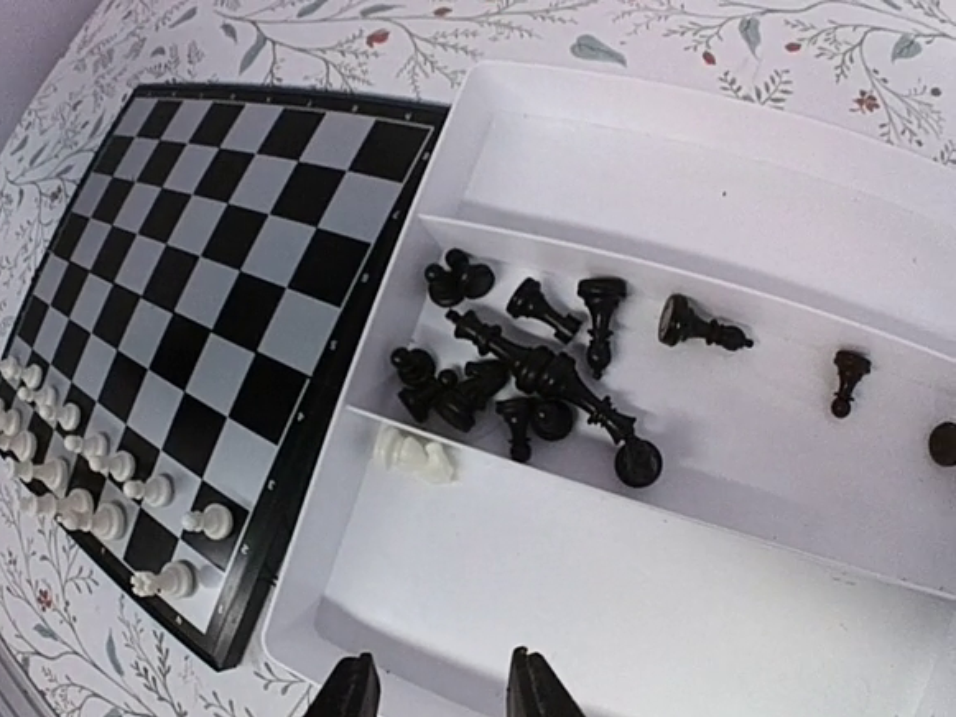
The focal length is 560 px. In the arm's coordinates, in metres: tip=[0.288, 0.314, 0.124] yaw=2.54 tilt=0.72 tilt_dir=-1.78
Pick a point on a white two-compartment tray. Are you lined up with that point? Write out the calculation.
White two-compartment tray: at (742, 615)
Going straight down, the gripper lands at: (537, 590)
Gap right in the image ≈ 0.078 m
Gap up in the image ≈ -0.015 m
Image right, in the arm's axes = (cos(yaw), sin(yaw)) = (cos(2.54), sin(2.54)) = (-0.824, 0.566)
Image up, in the arm's axes = (-sin(yaw), cos(yaw)) = (-0.566, -0.824)
Move = gap right · image right + gap up · image up = 0.078 · (-0.824, 0.566) + (-0.015) · (-0.566, -0.824) = (-0.056, 0.057) m
Goal = tip + move = (0.288, 0.314) + (-0.056, 0.057) = (0.232, 0.371) m
Distance to move = √((-0.056)² + 0.057²) = 0.080 m
Lined up (within 0.02 m)? 0.080 ≥ 0.02, so no
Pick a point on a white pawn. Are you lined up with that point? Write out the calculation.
White pawn: at (211, 522)
Going straight down, the gripper lands at: (537, 590)
Gap right in the image ≈ -0.132 m
Gap up in the image ≈ 0.027 m
Image right, in the arm's axes = (cos(yaw), sin(yaw)) = (cos(2.54), sin(2.54)) = (-0.824, 0.566)
Image up, in the arm's axes = (-sin(yaw), cos(yaw)) = (-0.566, -0.824)
Move = gap right · image right + gap up · image up = -0.132 · (-0.824, 0.566) + 0.027 · (-0.566, -0.824) = (0.093, -0.097) m
Goal = tip + move = (0.288, 0.314) + (0.093, -0.097) = (0.381, 0.217) m
Distance to move = √(0.093² + (-0.097)²) = 0.134 m
Lined up (within 0.02 m)? 0.134 ≥ 0.02, so no
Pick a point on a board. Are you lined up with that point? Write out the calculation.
Board: at (196, 305)
Going straight down, the gripper lands at: (537, 590)
Gap right in the image ≈ -0.157 m
Gap up in the image ≈ 0.132 m
Image right, in the arm's axes = (cos(yaw), sin(yaw)) = (cos(2.54), sin(2.54)) = (-0.824, 0.566)
Image up, in the arm's axes = (-sin(yaw), cos(yaw)) = (-0.566, -0.824)
Move = gap right · image right + gap up · image up = -0.157 · (-0.824, 0.566) + 0.132 · (-0.566, -0.824) = (0.055, -0.198) m
Goal = tip + move = (0.288, 0.314) + (0.055, -0.198) = (0.343, 0.116) m
Distance to move = √(0.055² + (-0.198)²) = 0.205 m
Lined up (within 0.02 m)? 0.205 ≥ 0.02, so no
